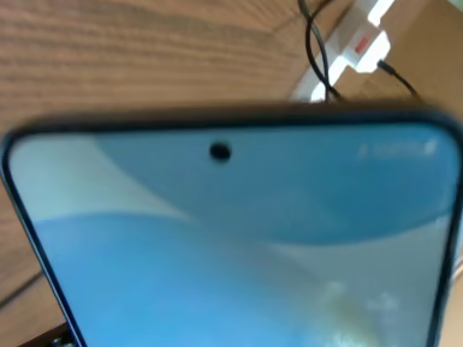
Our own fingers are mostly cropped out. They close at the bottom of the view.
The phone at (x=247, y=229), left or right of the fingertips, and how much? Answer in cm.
The sideways correction needed to align the end effector with the phone is 0.5 cm to the left.
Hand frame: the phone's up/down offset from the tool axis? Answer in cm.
For the arm to point straight at the phone, its up/down shift in the gripper's own frame is 3.9 cm up.
